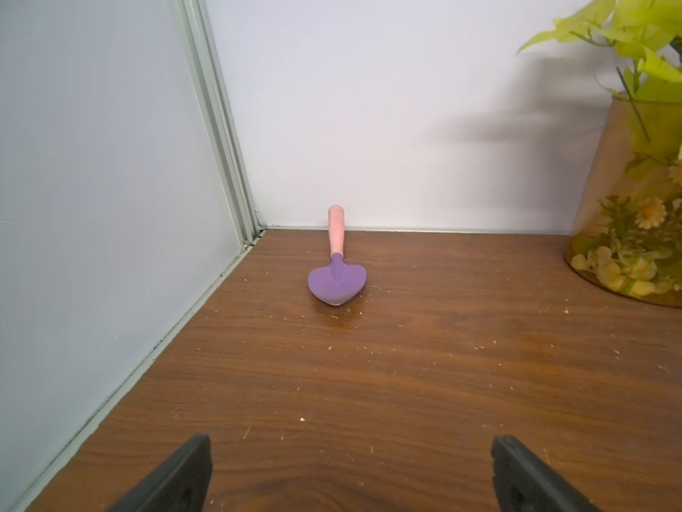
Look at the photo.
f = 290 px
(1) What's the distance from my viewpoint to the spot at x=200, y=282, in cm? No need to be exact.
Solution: 42 cm
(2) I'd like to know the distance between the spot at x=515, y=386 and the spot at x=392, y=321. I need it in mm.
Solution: 118 mm
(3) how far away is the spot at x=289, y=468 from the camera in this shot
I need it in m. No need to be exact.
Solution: 0.19 m
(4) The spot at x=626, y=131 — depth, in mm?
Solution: 281 mm
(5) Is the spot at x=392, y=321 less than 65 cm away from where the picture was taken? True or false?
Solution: true
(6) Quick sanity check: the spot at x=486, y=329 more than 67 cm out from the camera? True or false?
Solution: false
